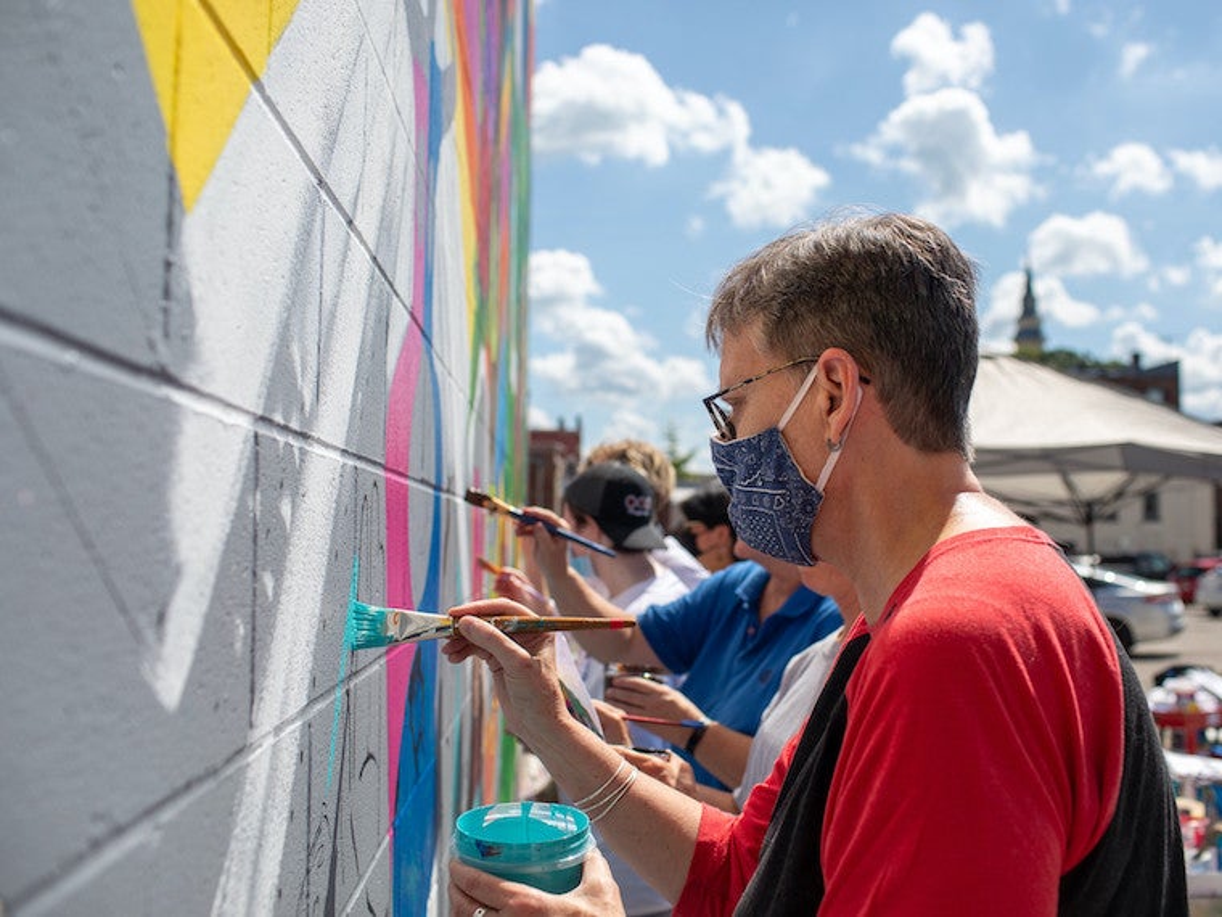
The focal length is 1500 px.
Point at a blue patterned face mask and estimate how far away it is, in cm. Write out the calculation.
Pixel: (774, 486)
Opposite edges: (770, 555), (812, 369)
Size in pixels = √((812 − 770)² + (555 − 369)²) = 191 px
True size ≈ 14.8 cm
Distance = focal length × true size / size in pixels = 1500 × 14.8 / 191 = 116.2 cm
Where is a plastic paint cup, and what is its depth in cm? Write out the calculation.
Pixel: (526, 843)
Opposite edges: (454, 832), (586, 851)
Size in pixels = √((586 − 454)² + (851 − 832)²) = 133 px
True size ≈ 9.4 cm
Distance = focal length × true size / size in pixels = 1500 × 9.4 / 133 = 106.0 cm
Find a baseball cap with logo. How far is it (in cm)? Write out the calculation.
Pixel: (616, 504)
Opposite edges: (582, 472), (664, 546)
Size in pixels = √((664 − 582)² + (546 − 472)²) = 110 px
True size ≈ 17.0 cm
Distance = focal length × true size / size in pixels = 1500 × 17.0 / 110 = 231.8 cm
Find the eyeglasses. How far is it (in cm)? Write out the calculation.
Pixel: (721, 412)
Opposite edges: (709, 417), (862, 375)
Size in pixels = √((862 − 709)² + (417 − 375)²) = 159 px
True size ≈ 12.8 cm
Distance = focal length × true size / size in pixels = 1500 × 12.8 / 159 = 120.8 cm
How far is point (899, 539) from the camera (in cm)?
106.2
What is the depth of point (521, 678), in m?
1.161
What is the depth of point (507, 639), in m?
1.138
